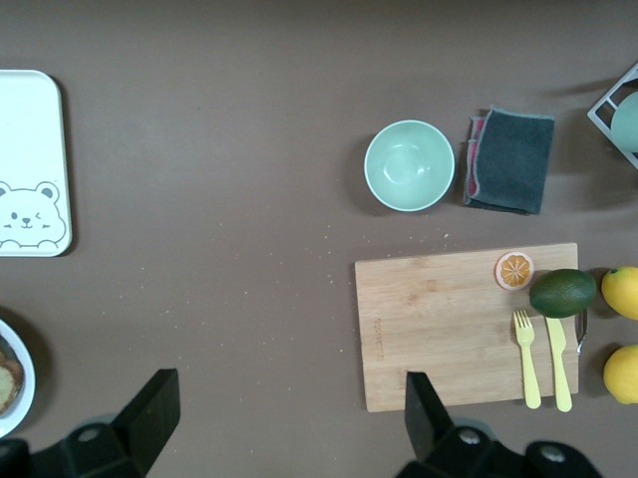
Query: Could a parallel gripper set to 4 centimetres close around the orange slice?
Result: nope
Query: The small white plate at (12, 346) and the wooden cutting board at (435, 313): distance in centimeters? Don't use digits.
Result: sixty-four centimetres
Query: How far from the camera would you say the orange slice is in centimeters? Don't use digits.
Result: fifty-six centimetres
